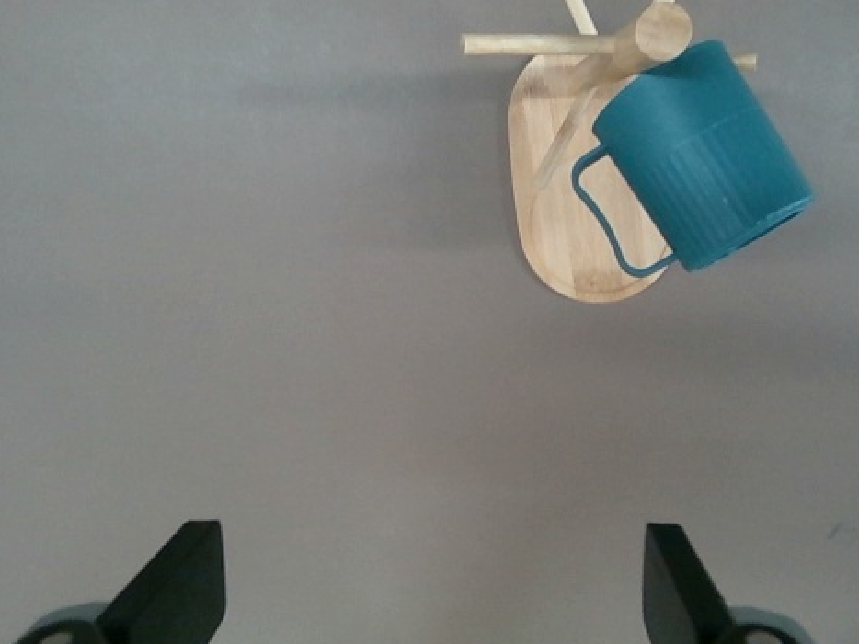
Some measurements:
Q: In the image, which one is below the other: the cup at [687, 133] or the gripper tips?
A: The gripper tips
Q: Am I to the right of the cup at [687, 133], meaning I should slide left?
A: No
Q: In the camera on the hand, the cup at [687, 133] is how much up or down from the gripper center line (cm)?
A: 12.5 cm up
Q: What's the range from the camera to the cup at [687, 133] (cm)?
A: 34.8 cm
